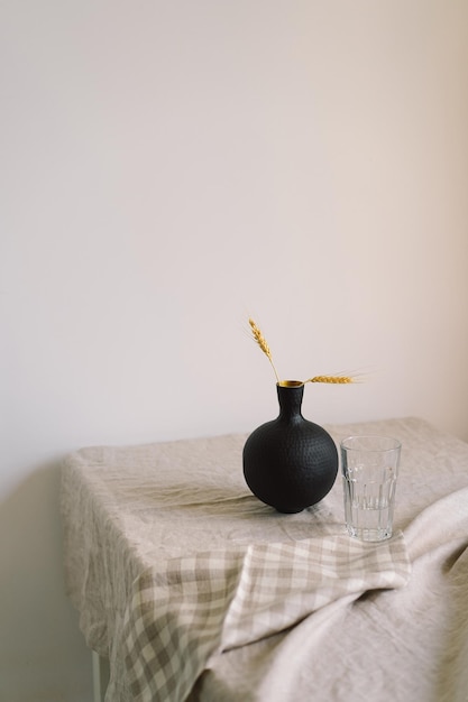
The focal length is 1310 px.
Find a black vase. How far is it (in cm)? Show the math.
Pixel: (290, 456)
Endpoints: (290, 380), (291, 513)
Size in pixels = √((291 − 290)² + (513 − 380)²) = 133 px
True size ≈ 18.0 cm
Depth = focal length × true size / size in pixels = 1310 × 18.0 / 133 = 177.3 cm
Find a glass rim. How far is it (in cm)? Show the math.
Pixel: (370, 437)
Endpoints: (340, 442), (401, 443)
Size in pixels = √((401 − 340)² + (443 − 442)²) = 61 px
True size ≈ 8.4 cm
Depth = focal length × true size / size in pixels = 1310 × 8.4 / 61 = 180.4 cm
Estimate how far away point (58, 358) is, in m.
2.10
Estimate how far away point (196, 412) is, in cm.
221.0
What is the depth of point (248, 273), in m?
2.20
